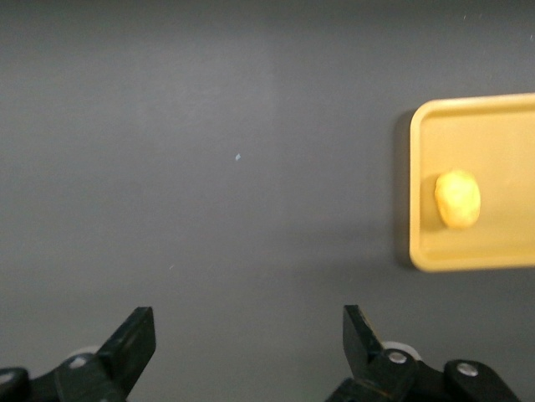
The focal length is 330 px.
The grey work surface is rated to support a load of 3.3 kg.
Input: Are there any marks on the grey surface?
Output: Yes, the mostly plain grey surface has a few tiny pale specks on it.
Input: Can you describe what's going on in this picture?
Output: A yellow tray holding a single rounded, lumpy yellow object sits at the right of a plain grey surface. Two black gripper fingers with silver screws reach in from the bottom edge. The rest of the surface is mostly bare.
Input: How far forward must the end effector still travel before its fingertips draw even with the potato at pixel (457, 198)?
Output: 31.1 cm
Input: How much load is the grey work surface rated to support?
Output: 3.3 kg
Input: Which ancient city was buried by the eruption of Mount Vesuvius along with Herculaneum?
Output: Pompeii
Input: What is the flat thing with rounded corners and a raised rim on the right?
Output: A yellow tray
